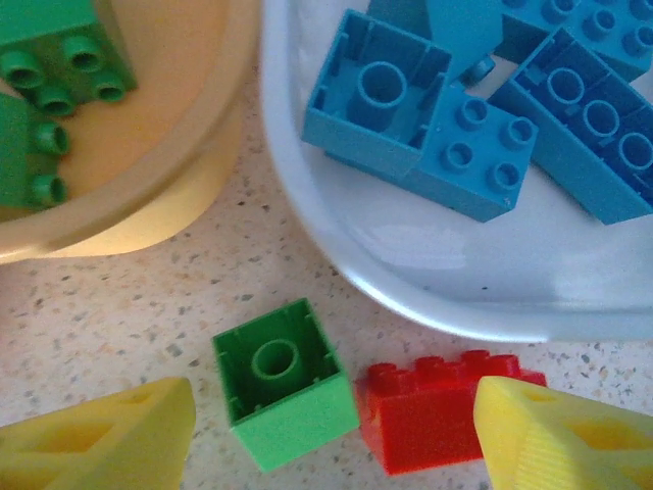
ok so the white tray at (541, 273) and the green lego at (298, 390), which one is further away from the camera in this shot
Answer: the white tray
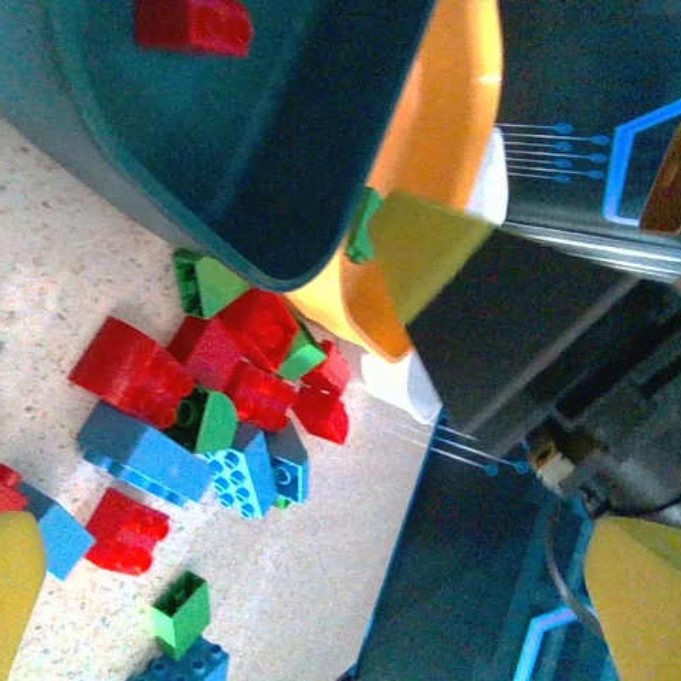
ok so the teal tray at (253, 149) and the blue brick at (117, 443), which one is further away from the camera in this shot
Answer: the teal tray
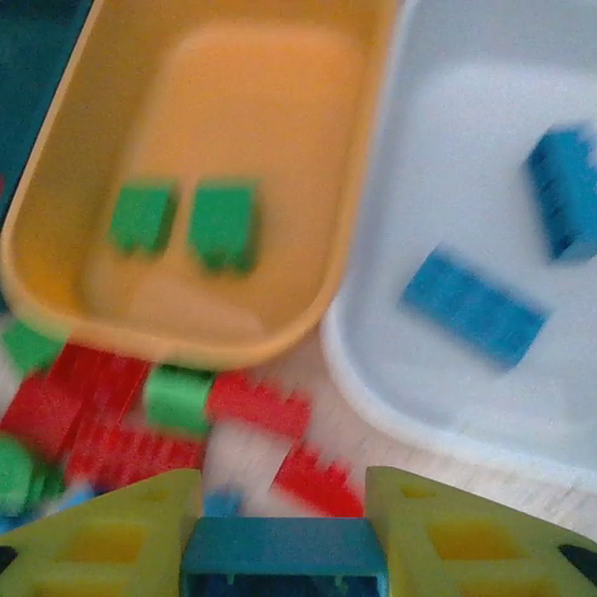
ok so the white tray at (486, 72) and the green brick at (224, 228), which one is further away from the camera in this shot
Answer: the white tray
